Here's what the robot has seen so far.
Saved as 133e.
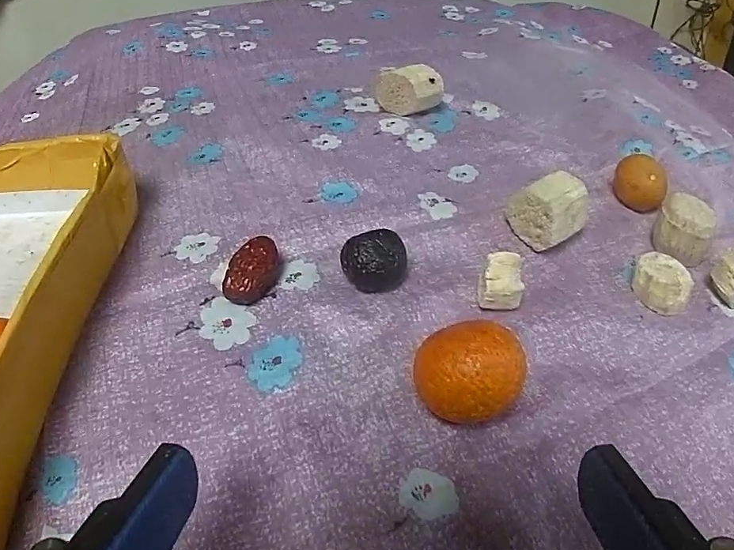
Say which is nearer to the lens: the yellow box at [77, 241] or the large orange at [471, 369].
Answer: The large orange.
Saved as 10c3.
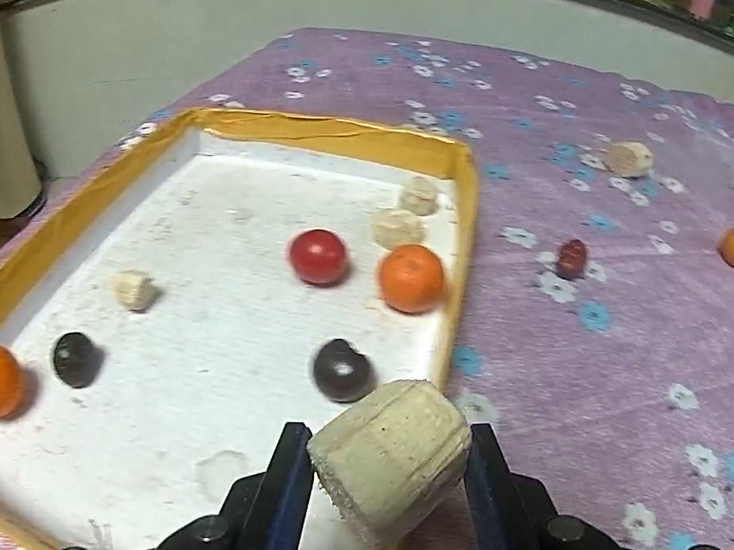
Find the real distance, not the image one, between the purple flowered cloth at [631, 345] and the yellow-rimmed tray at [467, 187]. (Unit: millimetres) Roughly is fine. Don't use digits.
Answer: One hundred thirty-one millimetres.
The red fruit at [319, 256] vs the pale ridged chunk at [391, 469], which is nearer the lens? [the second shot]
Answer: The pale ridged chunk.
